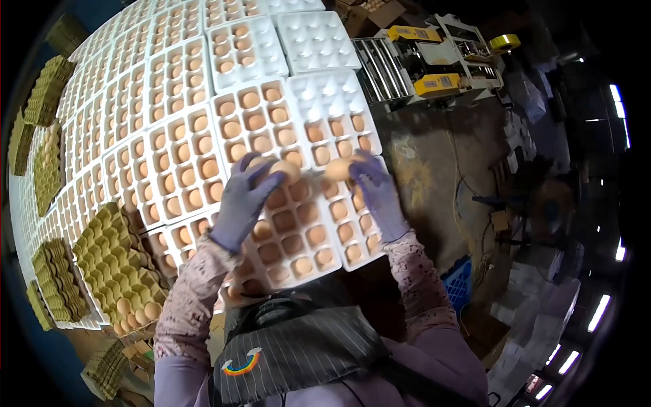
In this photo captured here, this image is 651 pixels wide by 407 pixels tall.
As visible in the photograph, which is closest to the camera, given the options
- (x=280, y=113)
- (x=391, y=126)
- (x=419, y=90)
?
(x=280, y=113)

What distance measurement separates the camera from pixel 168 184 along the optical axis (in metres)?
0.413

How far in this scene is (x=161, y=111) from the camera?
384mm

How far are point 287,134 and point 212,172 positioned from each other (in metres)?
0.193

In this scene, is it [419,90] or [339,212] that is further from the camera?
[419,90]

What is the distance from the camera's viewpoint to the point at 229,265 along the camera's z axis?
266 mm

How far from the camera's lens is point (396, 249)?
32.8cm

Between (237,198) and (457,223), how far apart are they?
1949 millimetres

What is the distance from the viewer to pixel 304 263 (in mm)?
483

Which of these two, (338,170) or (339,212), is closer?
(338,170)

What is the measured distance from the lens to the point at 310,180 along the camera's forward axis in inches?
18.77

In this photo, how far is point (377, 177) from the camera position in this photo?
334 mm

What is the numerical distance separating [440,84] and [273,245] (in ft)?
3.155

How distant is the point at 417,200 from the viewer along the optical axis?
58.83 inches

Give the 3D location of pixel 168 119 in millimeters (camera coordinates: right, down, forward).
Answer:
(-352, -194, 376)

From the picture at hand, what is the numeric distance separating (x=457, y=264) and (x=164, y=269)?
2.234m

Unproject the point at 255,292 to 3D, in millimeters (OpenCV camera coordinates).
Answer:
(-143, 215, 439)

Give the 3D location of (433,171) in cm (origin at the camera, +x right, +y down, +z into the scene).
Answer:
(98.0, -23.9, 154.6)

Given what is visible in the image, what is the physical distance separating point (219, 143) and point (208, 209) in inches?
5.76

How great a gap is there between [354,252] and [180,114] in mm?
554

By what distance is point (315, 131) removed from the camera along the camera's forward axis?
1.552 ft

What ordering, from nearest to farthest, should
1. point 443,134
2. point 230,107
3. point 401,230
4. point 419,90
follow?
point 401,230 → point 230,107 → point 419,90 → point 443,134
